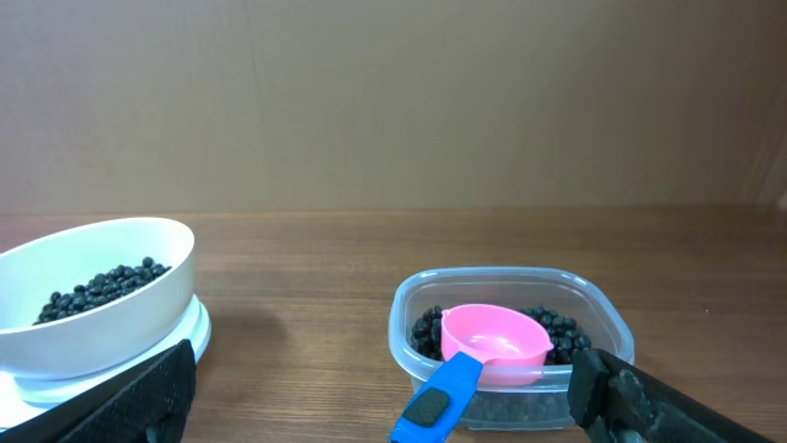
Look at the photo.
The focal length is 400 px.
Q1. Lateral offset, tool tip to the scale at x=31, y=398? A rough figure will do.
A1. 26 cm left

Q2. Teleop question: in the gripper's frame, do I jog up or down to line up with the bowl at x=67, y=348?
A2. down

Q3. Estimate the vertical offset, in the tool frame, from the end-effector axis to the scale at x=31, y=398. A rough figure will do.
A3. 16 cm down

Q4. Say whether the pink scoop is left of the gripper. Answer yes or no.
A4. no

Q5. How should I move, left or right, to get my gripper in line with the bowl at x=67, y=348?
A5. left

